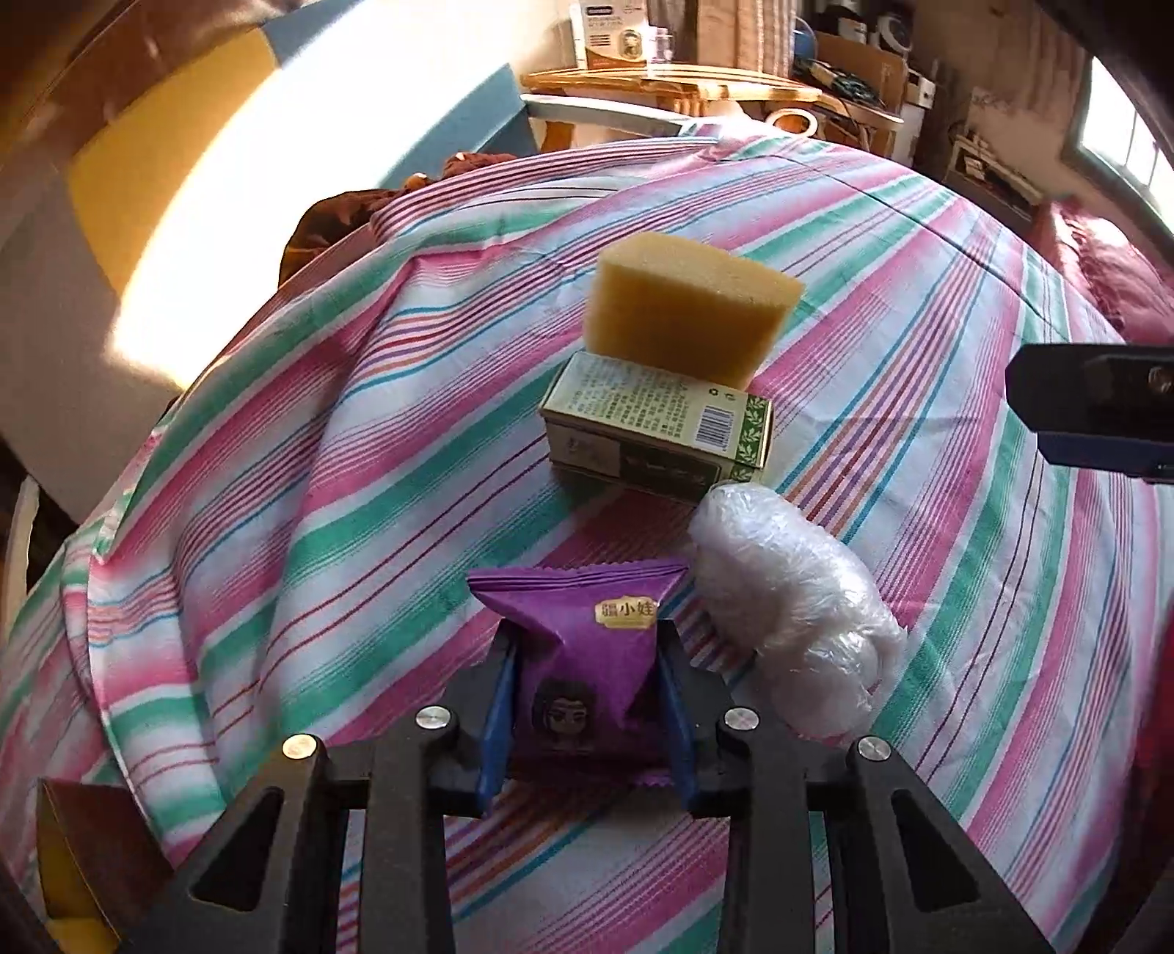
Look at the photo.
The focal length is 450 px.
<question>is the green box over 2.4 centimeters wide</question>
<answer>Yes.</answer>
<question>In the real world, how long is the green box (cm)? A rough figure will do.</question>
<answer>7 centimeters.</answer>
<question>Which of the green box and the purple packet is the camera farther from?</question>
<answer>The green box.</answer>
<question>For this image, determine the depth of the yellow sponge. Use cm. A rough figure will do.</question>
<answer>14 centimeters.</answer>
